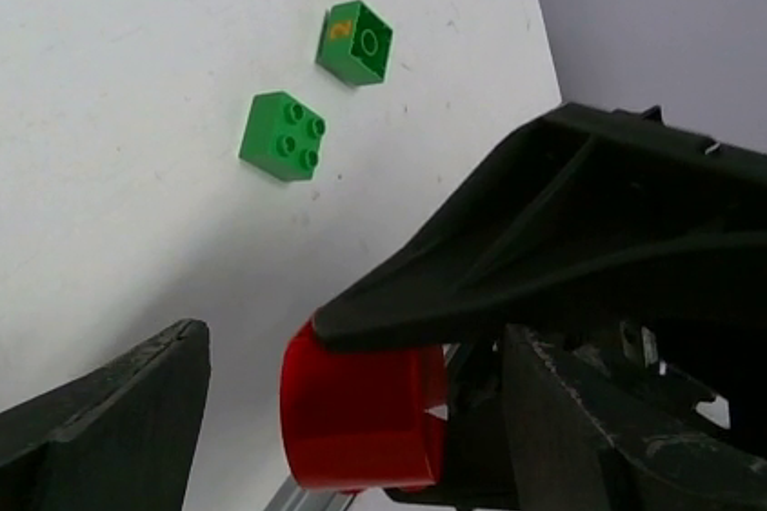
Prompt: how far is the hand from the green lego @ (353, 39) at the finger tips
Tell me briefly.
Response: Something like 254 mm.

